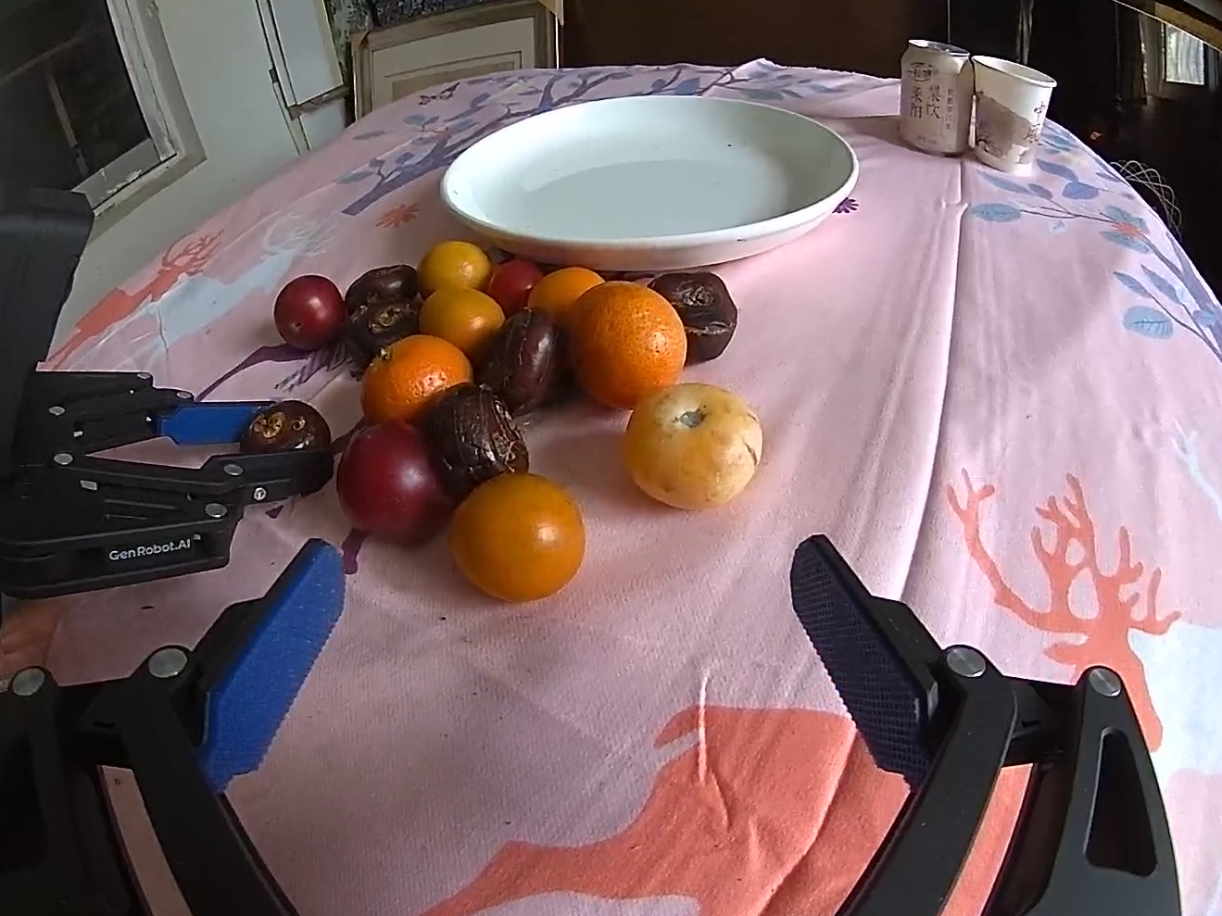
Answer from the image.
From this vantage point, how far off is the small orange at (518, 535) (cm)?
Approx. 14.6 centimeters
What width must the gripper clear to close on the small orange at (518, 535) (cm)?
Approx. 3.8 centimeters
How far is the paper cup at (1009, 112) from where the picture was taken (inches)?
Approx. 11.6 inches
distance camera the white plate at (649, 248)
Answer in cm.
Approx. 23.7 centimeters
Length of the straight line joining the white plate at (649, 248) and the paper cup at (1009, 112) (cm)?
Approx. 33.4 centimeters
